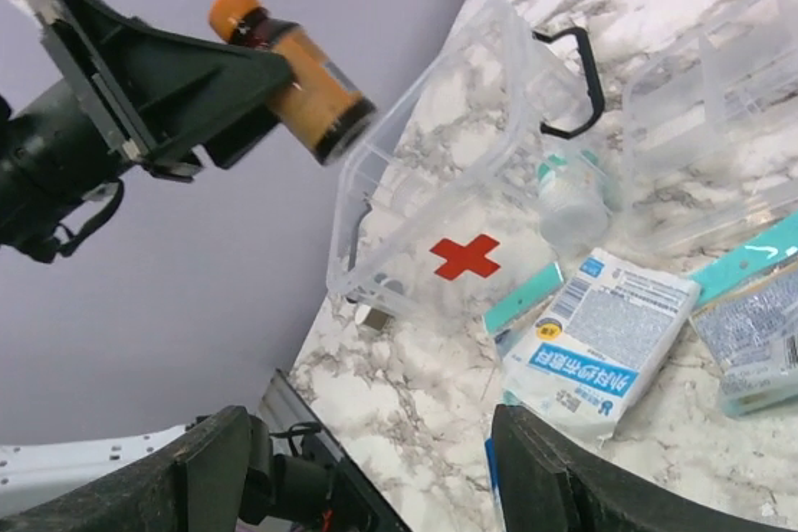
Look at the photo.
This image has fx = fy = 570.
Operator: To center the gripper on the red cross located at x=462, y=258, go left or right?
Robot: right
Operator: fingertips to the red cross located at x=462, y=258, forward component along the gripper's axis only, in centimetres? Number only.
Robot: 23.2
